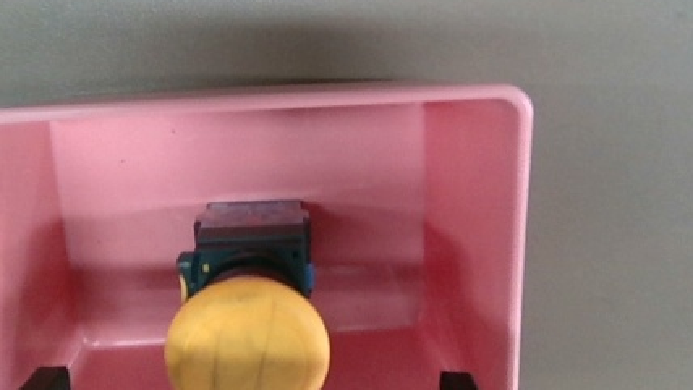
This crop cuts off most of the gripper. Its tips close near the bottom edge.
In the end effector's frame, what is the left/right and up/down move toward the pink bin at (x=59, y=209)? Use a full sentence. The gripper should go 7.1 cm to the left and 3.7 cm up.
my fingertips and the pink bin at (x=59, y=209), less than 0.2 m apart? yep
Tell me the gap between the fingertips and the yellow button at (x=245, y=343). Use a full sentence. From the fingertips, the distance to the yellow button at (x=245, y=343) comes to 2.7 cm.
